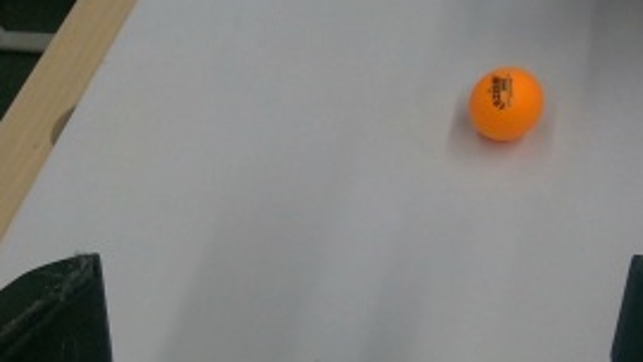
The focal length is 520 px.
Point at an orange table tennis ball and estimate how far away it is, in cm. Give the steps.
Pixel: (506, 101)
Opposite edges: (506, 67), (506, 141)
Span in the image = 141 - 67 = 74 px
True span ≈ 4.0 cm
Depth = focal length * true span / span in the image = 520 * 4.0 / 74 = 28.1 cm
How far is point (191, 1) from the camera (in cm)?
44.4
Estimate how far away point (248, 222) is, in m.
0.332
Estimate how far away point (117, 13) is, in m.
0.489
